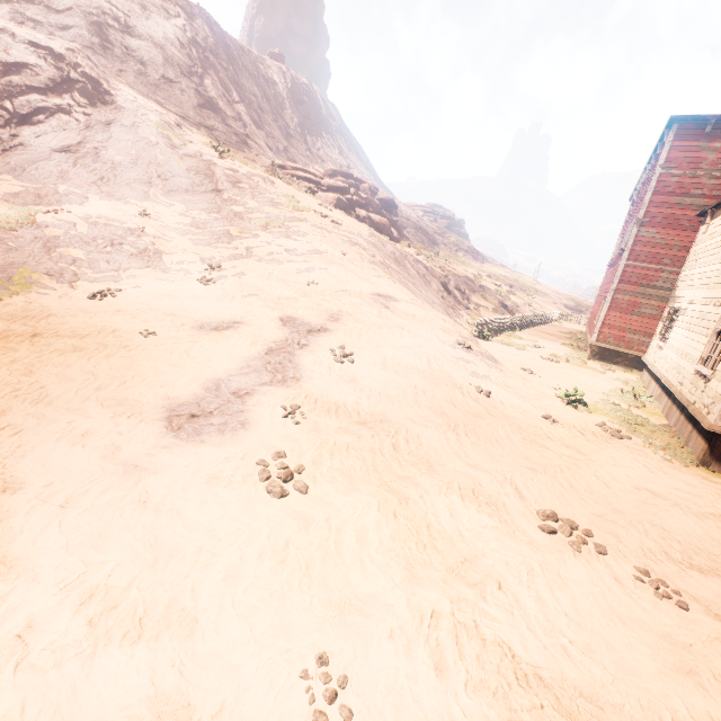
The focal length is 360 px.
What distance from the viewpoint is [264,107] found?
45.4 meters

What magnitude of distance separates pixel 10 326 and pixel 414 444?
29.9 feet

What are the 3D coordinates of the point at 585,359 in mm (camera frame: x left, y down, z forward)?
(-11251, -28, 18047)

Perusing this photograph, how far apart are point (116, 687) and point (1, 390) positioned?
211 inches

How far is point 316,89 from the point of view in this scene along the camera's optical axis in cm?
6519

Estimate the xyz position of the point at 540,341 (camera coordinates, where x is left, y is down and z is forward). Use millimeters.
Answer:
(-10973, -1135, 22016)

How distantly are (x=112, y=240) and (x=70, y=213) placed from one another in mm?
2043

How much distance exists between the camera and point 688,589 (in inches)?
175

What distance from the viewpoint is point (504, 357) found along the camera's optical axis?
15531 mm

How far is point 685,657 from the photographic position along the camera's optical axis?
353 centimetres

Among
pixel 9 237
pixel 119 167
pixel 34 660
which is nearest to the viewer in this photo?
pixel 34 660

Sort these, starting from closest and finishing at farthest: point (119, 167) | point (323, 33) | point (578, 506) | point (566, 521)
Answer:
1. point (566, 521)
2. point (578, 506)
3. point (119, 167)
4. point (323, 33)

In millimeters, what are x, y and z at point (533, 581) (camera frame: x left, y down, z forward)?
(-1910, 2445, 3982)

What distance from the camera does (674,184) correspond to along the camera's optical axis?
1599 centimetres

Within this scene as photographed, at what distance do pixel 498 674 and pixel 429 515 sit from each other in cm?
176

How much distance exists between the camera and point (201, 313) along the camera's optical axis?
380 inches

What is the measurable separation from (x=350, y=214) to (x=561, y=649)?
2833 centimetres

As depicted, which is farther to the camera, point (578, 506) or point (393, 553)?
point (578, 506)

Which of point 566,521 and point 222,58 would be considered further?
point 222,58

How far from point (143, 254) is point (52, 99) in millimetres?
12164

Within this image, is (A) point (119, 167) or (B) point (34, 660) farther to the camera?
(A) point (119, 167)

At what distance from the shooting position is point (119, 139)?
1683cm

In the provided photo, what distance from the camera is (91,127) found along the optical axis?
1694 cm
